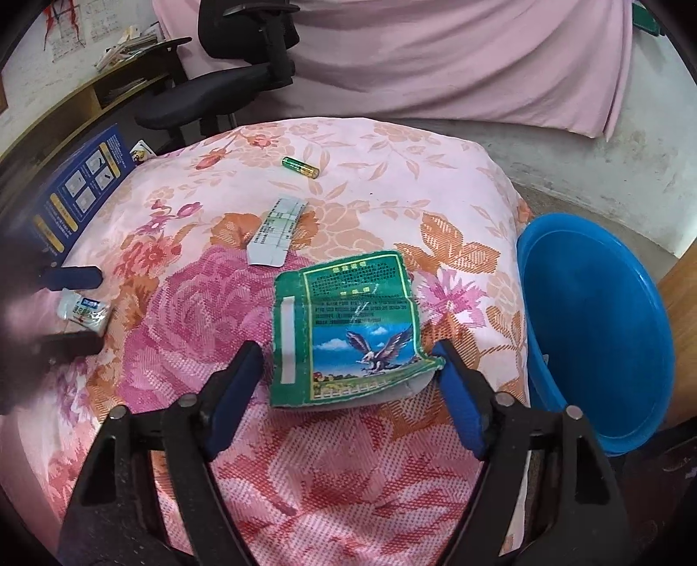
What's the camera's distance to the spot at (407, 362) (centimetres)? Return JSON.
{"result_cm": 10.7}

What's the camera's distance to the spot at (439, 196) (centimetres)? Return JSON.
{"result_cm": 19.0}

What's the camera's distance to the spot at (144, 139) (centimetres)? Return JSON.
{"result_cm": 97.2}

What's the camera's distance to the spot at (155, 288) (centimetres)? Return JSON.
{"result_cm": 13.1}

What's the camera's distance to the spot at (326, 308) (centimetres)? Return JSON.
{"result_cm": 12.2}

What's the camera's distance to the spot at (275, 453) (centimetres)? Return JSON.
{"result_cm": 8.6}

